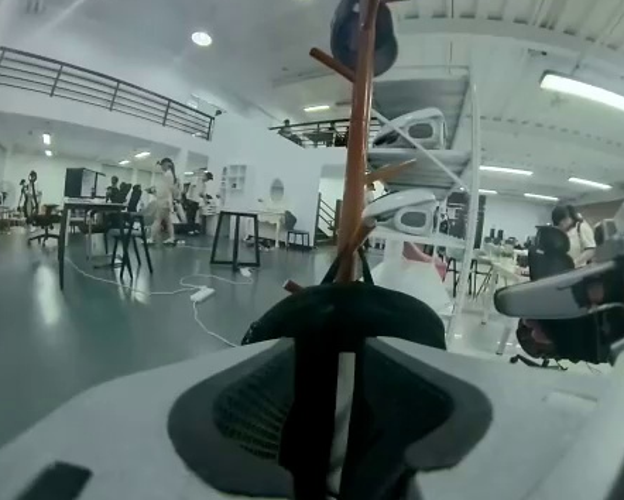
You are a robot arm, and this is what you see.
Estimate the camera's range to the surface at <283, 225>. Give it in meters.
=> It's about 4.504 meters away.
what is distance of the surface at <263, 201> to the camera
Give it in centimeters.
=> The camera is 497.1 centimeters from the surface at <263, 201>.
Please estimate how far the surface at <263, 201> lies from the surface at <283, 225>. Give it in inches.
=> Roughly 37.8 inches in a straight line.
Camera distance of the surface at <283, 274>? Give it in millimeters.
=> Around 2749 millimeters.
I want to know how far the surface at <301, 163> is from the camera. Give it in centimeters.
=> That's 477.2 centimeters.
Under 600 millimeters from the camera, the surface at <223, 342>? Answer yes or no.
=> no
